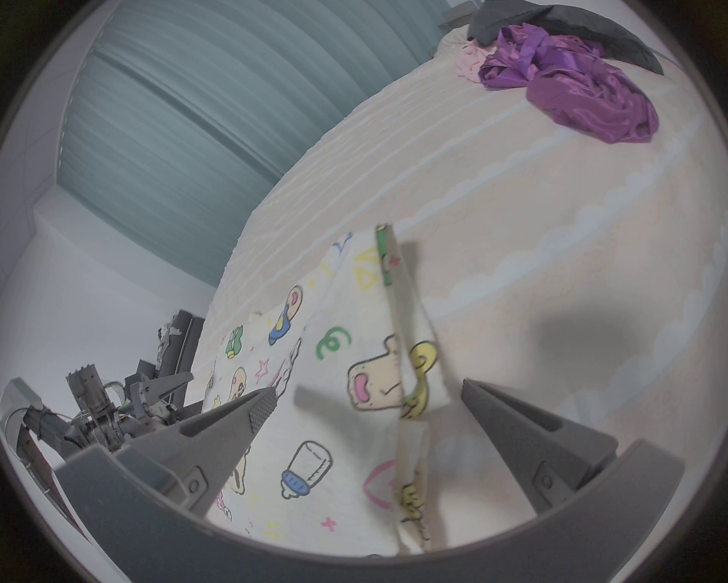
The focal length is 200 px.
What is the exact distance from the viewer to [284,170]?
123.2 cm

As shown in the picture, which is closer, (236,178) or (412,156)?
(412,156)

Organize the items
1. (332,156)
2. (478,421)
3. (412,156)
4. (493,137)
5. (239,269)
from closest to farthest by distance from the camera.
(478,421)
(493,137)
(412,156)
(332,156)
(239,269)

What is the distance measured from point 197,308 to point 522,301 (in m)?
2.542

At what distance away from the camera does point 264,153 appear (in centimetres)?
111.1

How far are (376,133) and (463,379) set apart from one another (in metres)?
0.443

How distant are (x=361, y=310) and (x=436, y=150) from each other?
0.198 m

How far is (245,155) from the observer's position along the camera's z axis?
108.6 cm

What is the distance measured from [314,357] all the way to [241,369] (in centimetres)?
13.6

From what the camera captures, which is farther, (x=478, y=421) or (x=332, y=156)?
(x=332, y=156)

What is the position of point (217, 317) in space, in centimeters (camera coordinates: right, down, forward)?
(-43.0, 7.5, 49.6)

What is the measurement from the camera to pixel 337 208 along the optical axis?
0.260m

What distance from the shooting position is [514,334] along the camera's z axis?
7.7 centimetres

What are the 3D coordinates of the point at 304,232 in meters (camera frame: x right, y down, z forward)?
(-0.095, -0.096, 0.300)

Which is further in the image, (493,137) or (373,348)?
(493,137)

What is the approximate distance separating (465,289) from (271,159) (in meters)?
1.579

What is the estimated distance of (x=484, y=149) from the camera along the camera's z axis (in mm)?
135

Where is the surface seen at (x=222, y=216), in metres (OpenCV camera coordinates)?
(-1.208, -0.645, 1.399)

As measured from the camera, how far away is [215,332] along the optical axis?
0.442 meters

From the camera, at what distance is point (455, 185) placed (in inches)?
5.51

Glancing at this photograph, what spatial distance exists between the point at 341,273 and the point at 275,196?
2.875 feet

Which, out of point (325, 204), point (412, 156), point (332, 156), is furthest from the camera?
point (332, 156)

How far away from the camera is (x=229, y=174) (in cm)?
115.6
